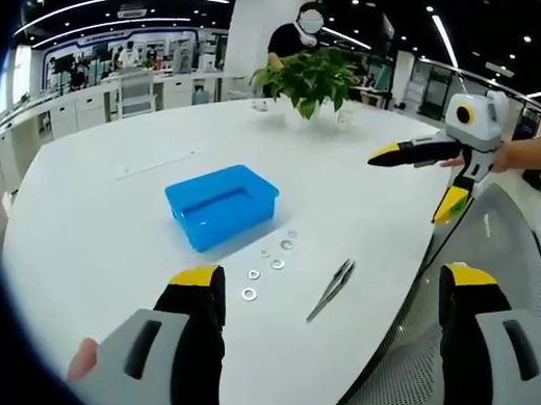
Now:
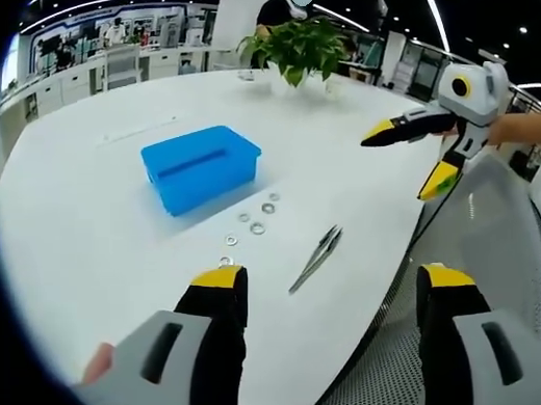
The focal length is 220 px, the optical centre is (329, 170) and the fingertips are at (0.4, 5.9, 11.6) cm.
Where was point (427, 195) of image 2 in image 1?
[440, 218]
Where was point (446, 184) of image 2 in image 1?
[459, 207]
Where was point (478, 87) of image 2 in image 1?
[480, 115]
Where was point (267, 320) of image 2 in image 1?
[286, 345]
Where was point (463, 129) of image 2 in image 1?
[469, 157]
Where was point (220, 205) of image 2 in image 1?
[241, 242]
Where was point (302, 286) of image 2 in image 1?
[318, 315]
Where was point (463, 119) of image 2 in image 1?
[468, 147]
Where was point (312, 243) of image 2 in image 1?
[327, 276]
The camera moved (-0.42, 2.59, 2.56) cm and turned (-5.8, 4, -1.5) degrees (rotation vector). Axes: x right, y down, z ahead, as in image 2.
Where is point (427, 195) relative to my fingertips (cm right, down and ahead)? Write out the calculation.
In image 1: (440, 218)
Lens distortion: too large to triangulate
Estimated depth ≈ 23.4 cm
Right of the camera ≈ 11.2 cm
Down from the camera ≈ 2.9 cm
Offset = (right, down, depth) - fingertips = (11.2, 2.9, 23.4) - (0.4, 5.9, 11.6) = (10.8, -3.0, 11.8) cm
Between the fingers? no
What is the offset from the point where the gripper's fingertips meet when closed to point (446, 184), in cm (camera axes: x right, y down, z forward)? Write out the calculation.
In image 1: (459, 207)
Lens distortion: too large to triangulate
Estimated depth ≈ 23.4 cm
Right of the camera ≈ 13.9 cm
Down from the camera ≈ 1.7 cm
Offset = (right, down, depth) - fingertips = (13.9, 1.7, 23.4) - (0.4, 5.9, 11.6) = (13.5, -4.2, 11.8) cm
Between the fingers? no
